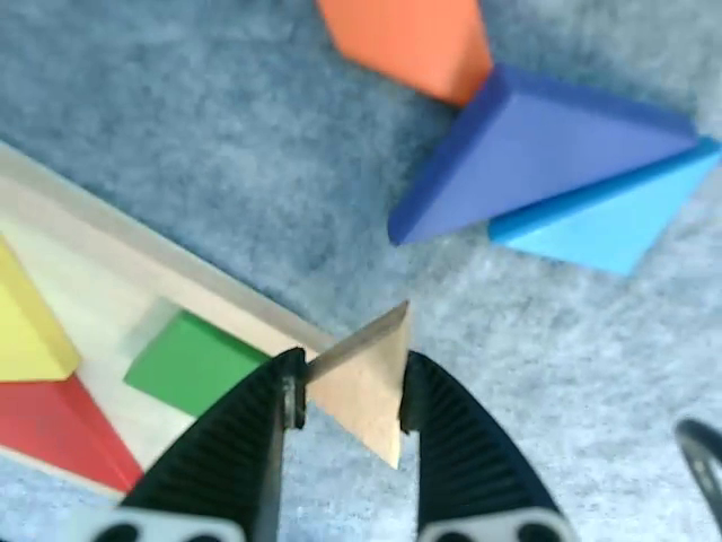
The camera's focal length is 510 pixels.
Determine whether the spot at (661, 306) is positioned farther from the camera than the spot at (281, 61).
Yes
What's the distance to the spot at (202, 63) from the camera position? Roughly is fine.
10 centimetres
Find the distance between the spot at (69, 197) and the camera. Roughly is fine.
12 centimetres
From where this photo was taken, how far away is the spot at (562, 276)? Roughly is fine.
13 centimetres
